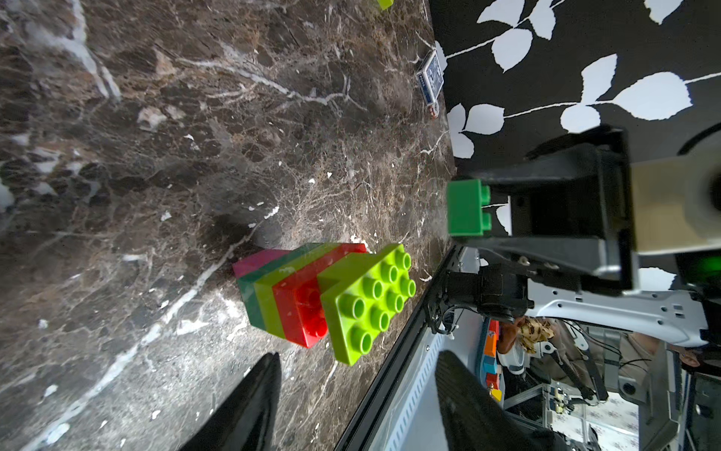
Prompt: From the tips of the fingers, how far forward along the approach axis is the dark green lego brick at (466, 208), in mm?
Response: Along where the gripper points, the separation between its tips and the dark green lego brick at (466, 208) is 77 mm.

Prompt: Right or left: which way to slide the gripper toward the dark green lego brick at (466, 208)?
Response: For alignment with the dark green lego brick at (466, 208), the direction of travel is right.

